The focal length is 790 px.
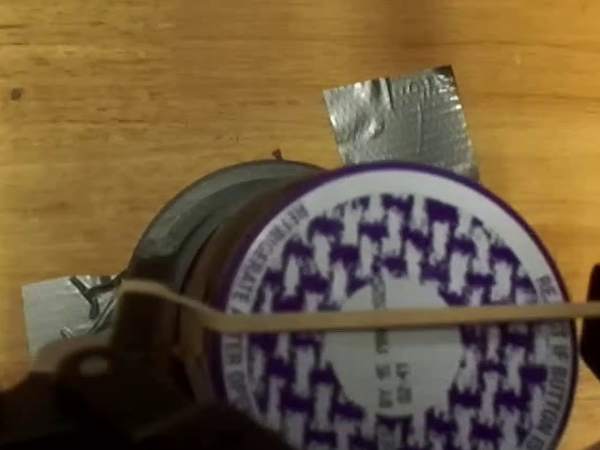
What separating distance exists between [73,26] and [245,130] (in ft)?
0.233

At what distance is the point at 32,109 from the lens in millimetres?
263

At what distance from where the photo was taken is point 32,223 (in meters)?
0.261

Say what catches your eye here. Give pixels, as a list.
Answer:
- tan rubber band (399, 317)

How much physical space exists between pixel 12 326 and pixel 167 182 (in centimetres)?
7.1

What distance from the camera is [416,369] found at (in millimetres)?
141

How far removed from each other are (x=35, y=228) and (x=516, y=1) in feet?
0.639

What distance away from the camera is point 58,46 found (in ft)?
0.872

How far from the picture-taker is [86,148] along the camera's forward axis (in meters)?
0.266

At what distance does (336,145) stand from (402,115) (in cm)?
2.7

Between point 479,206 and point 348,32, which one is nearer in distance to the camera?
point 479,206

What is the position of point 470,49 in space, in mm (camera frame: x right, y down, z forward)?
(63, -65, 295)

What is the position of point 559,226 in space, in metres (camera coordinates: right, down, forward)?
(0.094, 0.000, 0.297)

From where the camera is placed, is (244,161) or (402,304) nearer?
(402,304)

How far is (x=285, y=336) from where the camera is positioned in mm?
136

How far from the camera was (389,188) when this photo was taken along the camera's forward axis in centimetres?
14.1

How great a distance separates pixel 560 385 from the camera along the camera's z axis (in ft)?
0.476

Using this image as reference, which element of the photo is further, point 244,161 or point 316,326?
point 244,161
